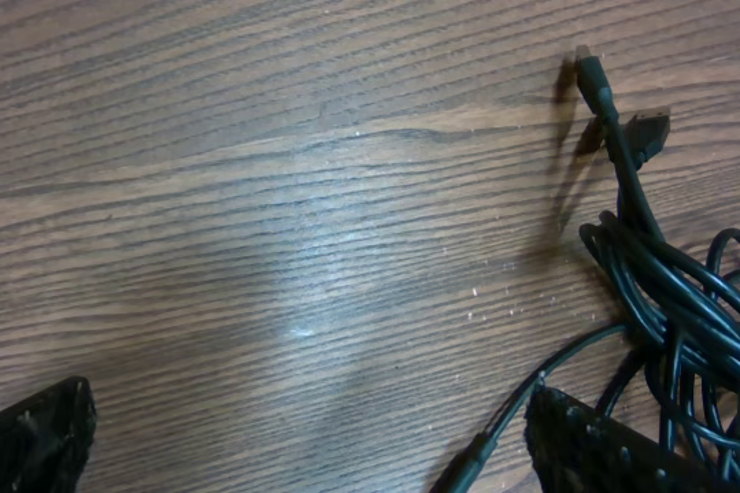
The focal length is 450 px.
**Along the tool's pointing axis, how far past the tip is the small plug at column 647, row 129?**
5.3in.

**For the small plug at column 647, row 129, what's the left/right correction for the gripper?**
Right by 5.9in.

